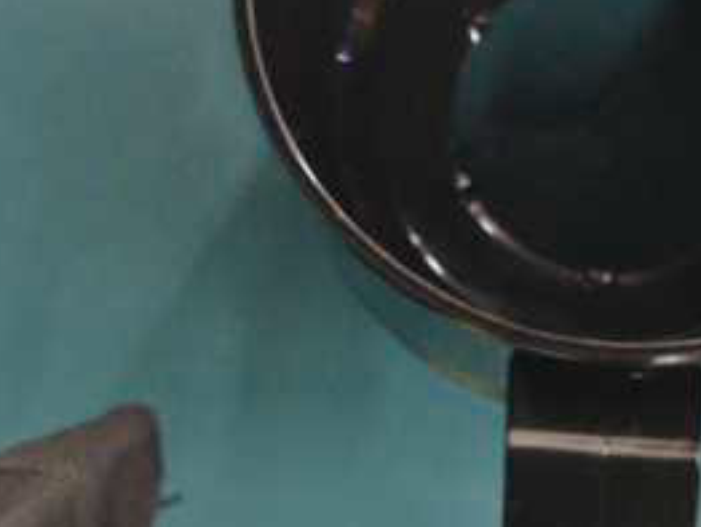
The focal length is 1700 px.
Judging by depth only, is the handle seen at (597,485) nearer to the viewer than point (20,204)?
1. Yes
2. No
1
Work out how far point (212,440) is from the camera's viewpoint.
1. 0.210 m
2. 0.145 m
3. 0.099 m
1
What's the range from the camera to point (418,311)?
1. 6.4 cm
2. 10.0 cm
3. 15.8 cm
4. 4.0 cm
3
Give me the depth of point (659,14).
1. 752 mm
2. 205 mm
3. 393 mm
2
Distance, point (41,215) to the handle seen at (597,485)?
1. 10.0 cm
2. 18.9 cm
1
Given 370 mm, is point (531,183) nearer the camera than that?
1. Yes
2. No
1
